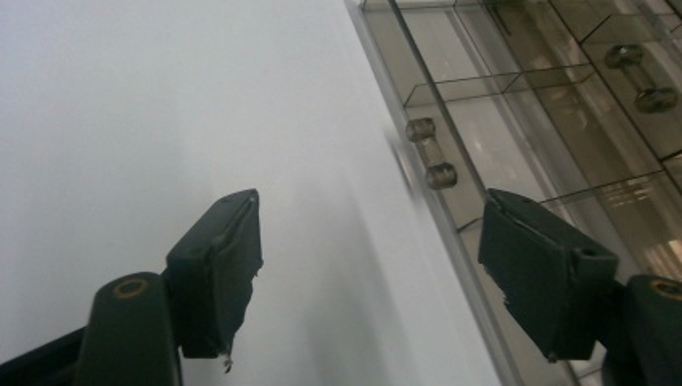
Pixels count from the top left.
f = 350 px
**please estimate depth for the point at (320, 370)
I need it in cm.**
13.4

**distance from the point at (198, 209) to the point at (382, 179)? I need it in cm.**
8.4

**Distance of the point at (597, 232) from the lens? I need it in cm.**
18.1

